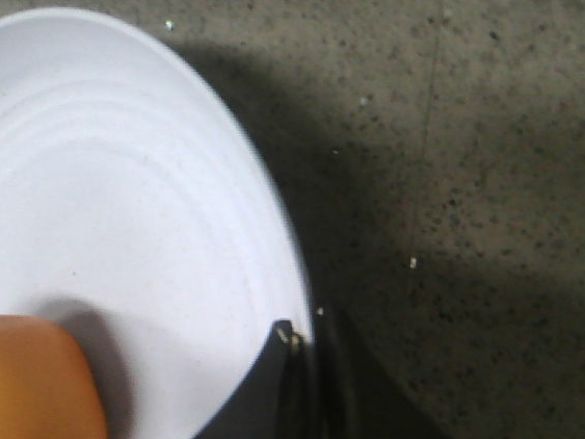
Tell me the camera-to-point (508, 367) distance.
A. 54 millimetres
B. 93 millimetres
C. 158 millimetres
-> C. 158 millimetres
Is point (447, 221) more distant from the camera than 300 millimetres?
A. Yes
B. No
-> B. No
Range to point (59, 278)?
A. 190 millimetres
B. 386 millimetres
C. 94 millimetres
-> A. 190 millimetres
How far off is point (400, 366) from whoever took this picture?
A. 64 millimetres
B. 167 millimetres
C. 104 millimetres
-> B. 167 millimetres
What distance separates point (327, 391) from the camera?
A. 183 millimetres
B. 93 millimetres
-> B. 93 millimetres
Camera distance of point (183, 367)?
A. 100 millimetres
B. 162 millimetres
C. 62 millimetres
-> B. 162 millimetres
